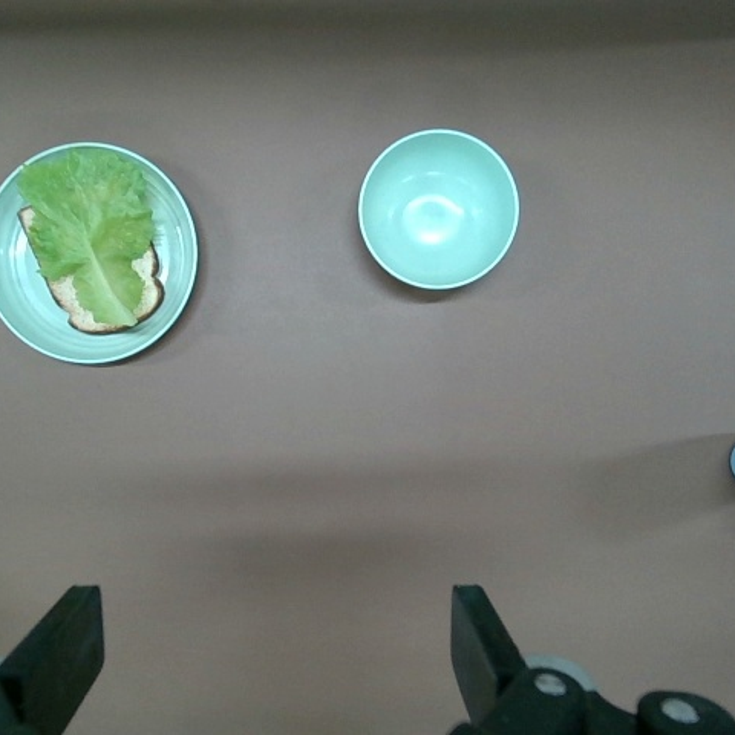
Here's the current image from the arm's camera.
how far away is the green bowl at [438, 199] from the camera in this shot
21.0 inches
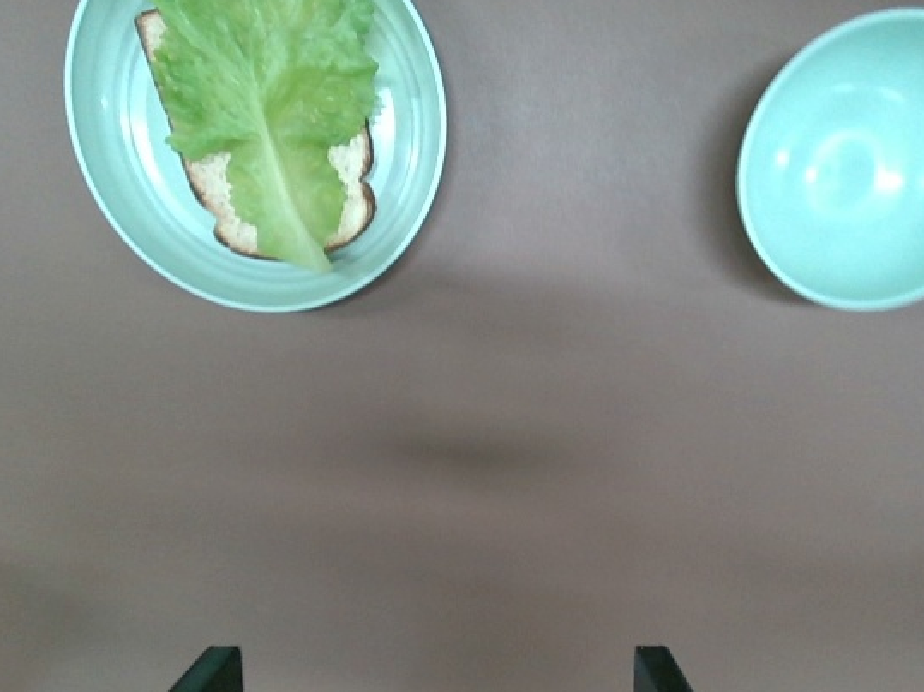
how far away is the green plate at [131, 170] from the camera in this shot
14.3 inches
